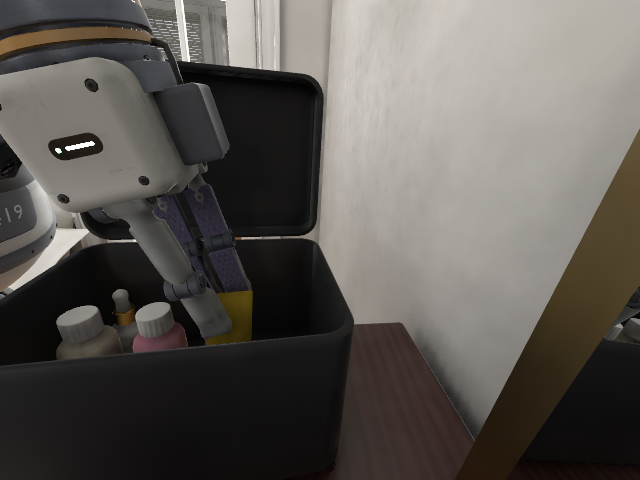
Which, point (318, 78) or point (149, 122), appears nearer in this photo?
point (149, 122)

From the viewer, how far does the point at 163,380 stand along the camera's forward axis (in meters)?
0.141

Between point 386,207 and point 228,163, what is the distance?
318 millimetres

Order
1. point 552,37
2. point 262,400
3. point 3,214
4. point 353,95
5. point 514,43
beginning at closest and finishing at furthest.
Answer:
point 262,400 → point 552,37 → point 514,43 → point 3,214 → point 353,95

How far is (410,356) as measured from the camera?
323 mm

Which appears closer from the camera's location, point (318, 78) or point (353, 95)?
point (353, 95)

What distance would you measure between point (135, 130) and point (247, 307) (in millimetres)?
148

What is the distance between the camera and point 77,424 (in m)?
0.141

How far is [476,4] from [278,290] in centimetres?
37.1

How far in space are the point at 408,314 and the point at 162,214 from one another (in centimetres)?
36.4

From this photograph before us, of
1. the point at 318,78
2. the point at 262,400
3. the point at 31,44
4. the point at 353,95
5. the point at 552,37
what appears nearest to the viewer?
the point at 31,44

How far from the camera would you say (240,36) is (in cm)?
108.5

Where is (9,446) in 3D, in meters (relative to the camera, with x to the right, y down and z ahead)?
(-0.166, 0.110, 0.138)

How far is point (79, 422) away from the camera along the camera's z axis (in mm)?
141

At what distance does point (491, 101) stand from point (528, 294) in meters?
0.179

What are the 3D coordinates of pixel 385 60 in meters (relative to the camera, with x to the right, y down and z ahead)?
(0.128, -0.351, 0.505)

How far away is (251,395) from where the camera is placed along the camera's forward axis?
15.8cm

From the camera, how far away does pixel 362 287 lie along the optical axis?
2.137 ft

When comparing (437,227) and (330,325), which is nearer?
(330,325)

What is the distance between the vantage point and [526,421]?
12.6 cm

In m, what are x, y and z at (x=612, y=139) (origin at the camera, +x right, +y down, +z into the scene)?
(0.175, -0.060, 0.154)

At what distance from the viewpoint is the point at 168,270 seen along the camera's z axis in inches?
5.71

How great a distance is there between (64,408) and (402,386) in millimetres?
279
